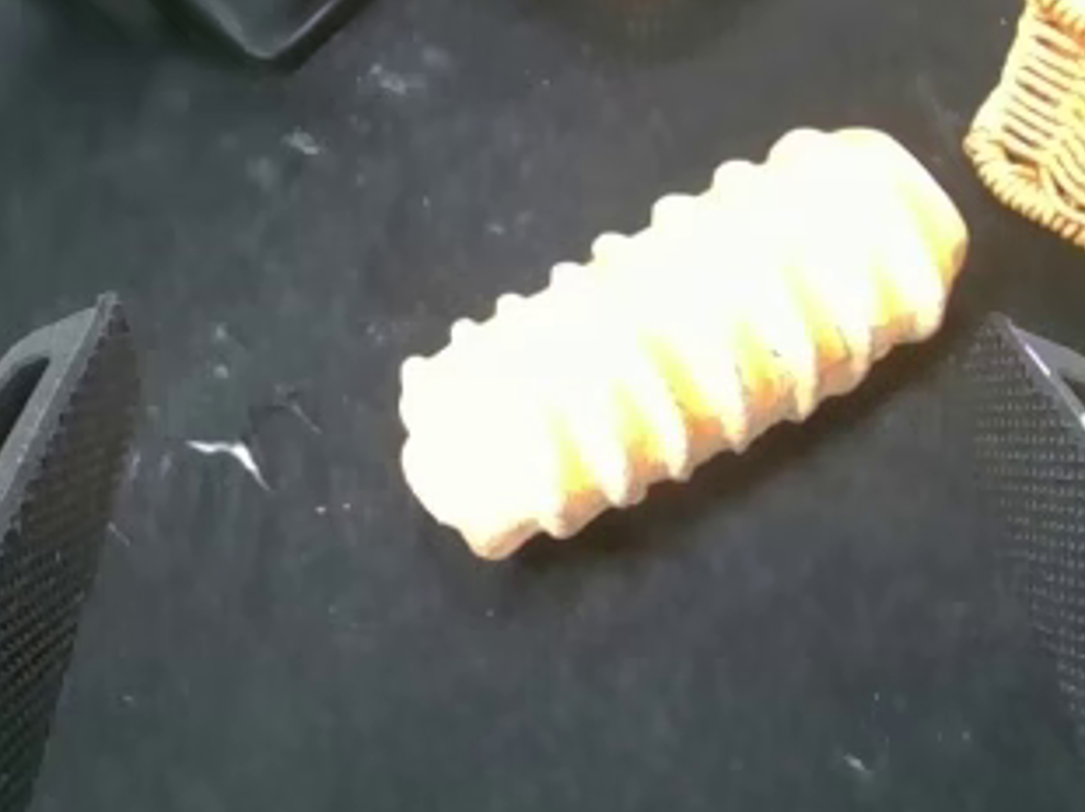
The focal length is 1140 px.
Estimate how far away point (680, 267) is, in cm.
28.6
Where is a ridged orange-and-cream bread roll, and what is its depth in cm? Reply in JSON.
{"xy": [729, 316], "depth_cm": 26.3}
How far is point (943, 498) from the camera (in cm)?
26.6
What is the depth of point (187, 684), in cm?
28.0
